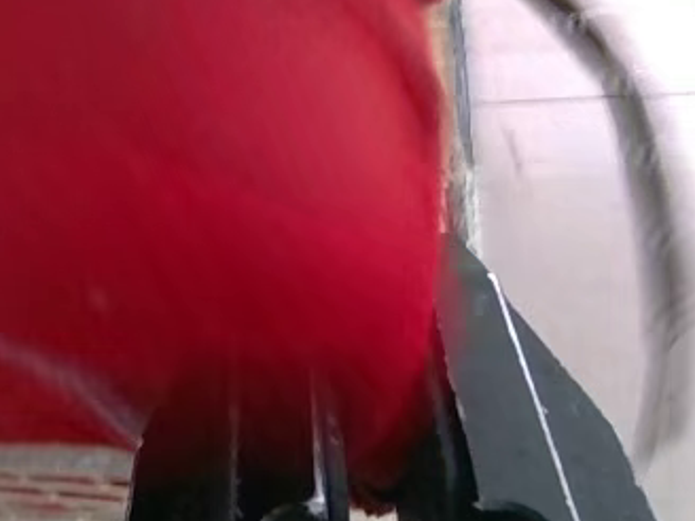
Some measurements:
range to pixel (289, 447): 6 centimetres
depth of pixel (547, 454): 7 centimetres
line length pixel (426, 312) to pixel (310, 306): 1 centimetre
sensor-to-pixel (426, 452) distance: 7 centimetres
viewer distance to pixel (594, 469): 7 centimetres
